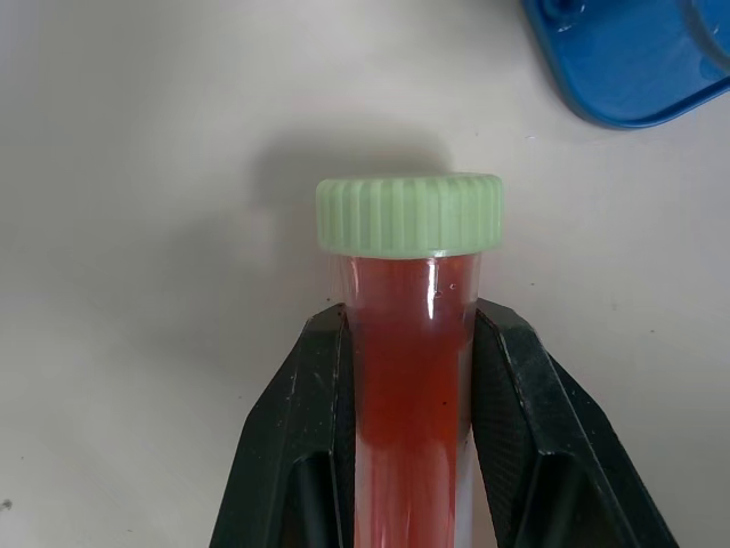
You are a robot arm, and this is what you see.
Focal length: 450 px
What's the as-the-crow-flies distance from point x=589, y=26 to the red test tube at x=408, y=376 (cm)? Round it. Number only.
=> 7
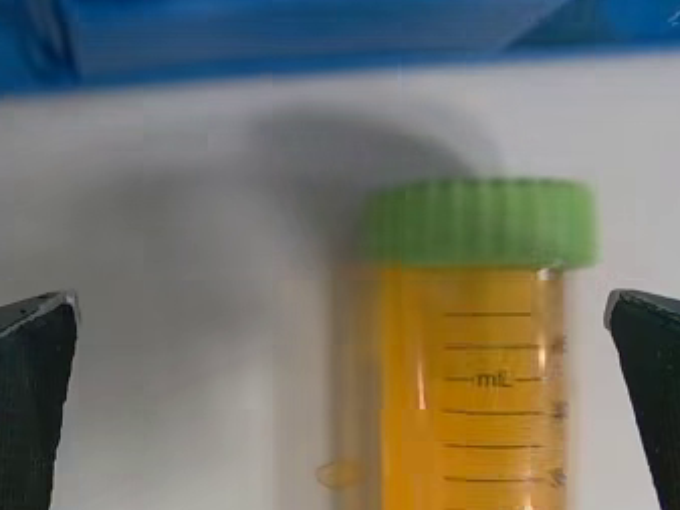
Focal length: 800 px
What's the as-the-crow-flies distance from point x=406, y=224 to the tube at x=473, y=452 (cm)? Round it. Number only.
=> 3
